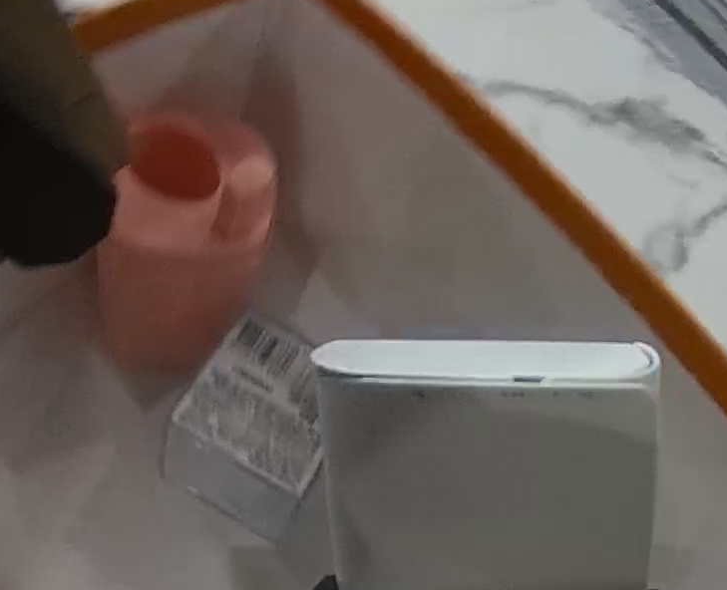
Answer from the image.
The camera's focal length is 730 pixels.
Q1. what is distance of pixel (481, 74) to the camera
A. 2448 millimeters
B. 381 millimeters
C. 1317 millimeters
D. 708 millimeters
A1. B

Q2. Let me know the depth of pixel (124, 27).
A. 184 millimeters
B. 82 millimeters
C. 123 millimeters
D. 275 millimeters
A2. A

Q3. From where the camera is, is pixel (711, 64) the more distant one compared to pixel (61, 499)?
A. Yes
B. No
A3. A

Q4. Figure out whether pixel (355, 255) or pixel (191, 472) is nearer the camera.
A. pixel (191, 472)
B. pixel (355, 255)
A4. A

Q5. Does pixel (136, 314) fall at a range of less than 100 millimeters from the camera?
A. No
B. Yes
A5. A

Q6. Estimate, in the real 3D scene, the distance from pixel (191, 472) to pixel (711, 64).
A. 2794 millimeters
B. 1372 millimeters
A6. B

